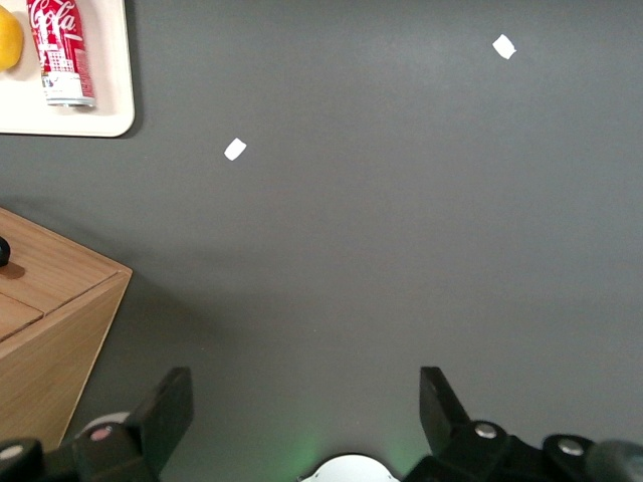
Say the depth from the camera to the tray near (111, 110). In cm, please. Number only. 51.4
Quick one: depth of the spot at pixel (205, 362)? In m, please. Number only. 0.614
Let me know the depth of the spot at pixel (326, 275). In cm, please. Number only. 57.5
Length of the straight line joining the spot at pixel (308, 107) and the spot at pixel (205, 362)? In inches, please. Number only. 16.5
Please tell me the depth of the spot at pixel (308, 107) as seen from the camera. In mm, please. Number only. 513
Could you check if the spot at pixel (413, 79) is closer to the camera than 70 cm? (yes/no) Yes.
